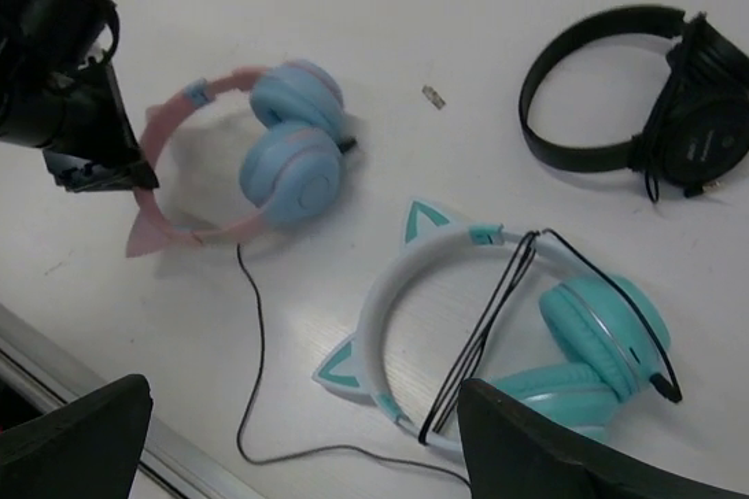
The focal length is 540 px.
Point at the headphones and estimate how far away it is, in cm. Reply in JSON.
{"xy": [692, 141], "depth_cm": 37.8}
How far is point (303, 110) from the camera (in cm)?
45.9
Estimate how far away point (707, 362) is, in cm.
37.3
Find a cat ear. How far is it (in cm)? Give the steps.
Pixel: (335, 374)
Edges: (313, 378), (357, 366)
Apparent span = √((357 - 313)² + (378 - 366)²) = 46 px
Real span ≈ 3.7 cm
Distance = focal length · real span / apparent span = 540 · 3.7 / 46 = 43.4 cm
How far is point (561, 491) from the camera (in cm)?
8.5
